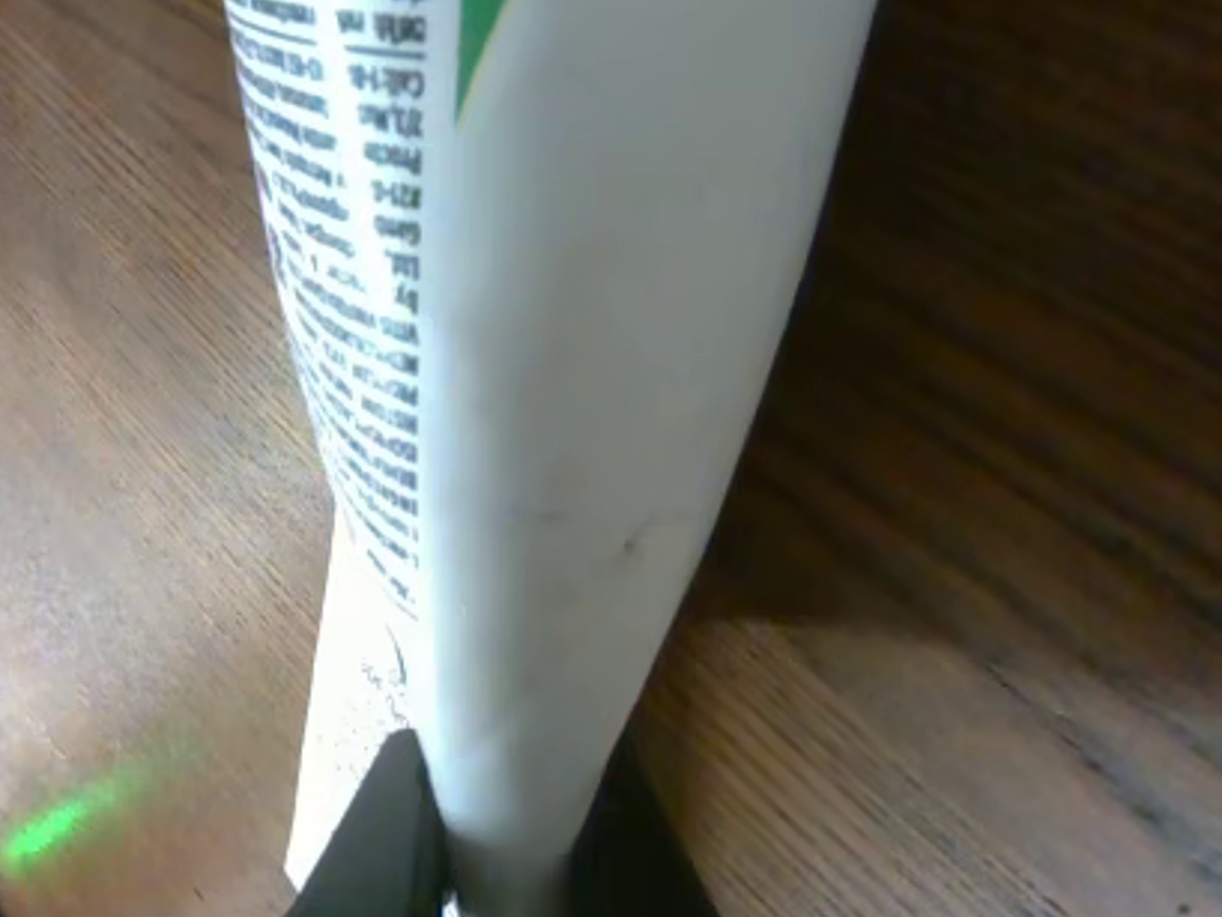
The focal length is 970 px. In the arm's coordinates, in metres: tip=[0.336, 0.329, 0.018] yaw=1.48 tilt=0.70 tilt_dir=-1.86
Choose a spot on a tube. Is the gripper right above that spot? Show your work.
Tube: at (548, 73)
Where the gripper would land: (638, 677)
Gap right in the image ≈ 0.012 m (measured in the arm's xy plane; from this camera angle, the point appears left of the landing spot)
Gap up in the image ≈ 0.064 m
Image right, in the arm's axes = (cos(yaw), sin(yaw)) = (cos(1.48), sin(1.48)) = (0.091, 0.996)
Image up, in the arm's axes = (-sin(yaw), cos(yaw)) = (-0.996, 0.091)
Move = gap right × image right + gap up × image up = 0.012 × (0.091, 0.996) + 0.064 × (-0.996, 0.091) = (-0.063, 0.018) m
New position = tip + move = (0.336, 0.329) + (-0.063, 0.018) = (0.273, 0.347) m
Distance to move = √((-0.063)² + 0.018²) = 0.066 m
Lined up (within 0.02 m)? 0.066 ≥ 0.02, so no
